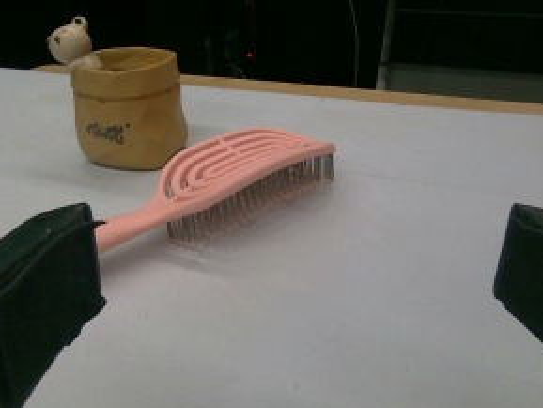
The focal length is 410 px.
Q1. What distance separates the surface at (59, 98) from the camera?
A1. I'd say 0.461 m.

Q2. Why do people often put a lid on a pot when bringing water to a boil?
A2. A lid traps heat and steam, so the water boils faster.

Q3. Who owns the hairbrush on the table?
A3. I can't tell from the photo who owns the hairbrush.

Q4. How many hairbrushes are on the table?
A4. Just one.

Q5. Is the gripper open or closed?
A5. It is open.

